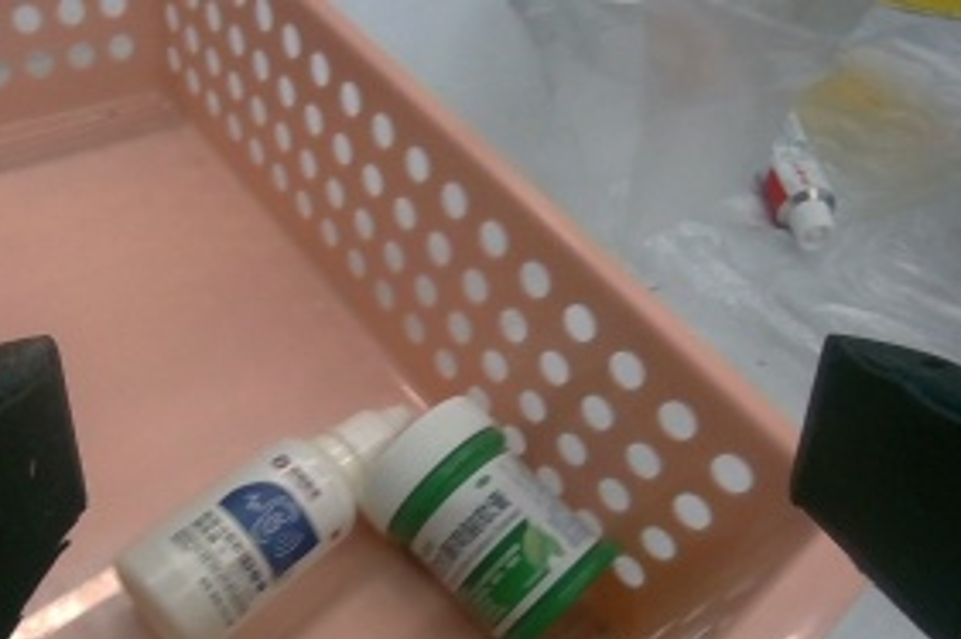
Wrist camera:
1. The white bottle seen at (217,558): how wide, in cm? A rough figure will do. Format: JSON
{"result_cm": 3}
